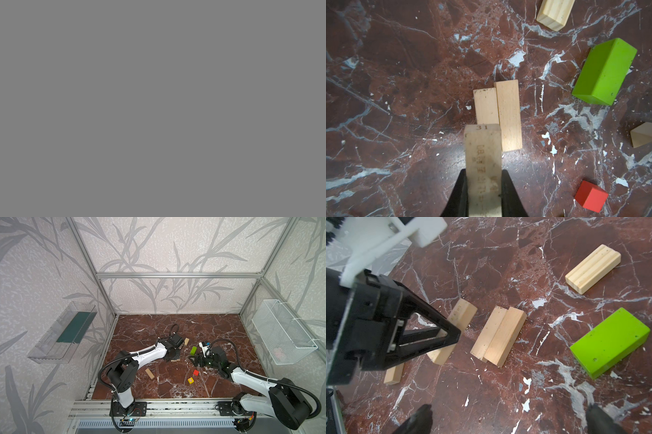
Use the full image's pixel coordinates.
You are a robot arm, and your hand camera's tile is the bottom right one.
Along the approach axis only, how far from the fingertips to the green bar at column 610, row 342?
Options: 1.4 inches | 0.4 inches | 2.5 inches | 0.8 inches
2.5 inches
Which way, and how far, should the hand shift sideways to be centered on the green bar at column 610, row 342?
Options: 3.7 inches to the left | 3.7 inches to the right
3.7 inches to the right
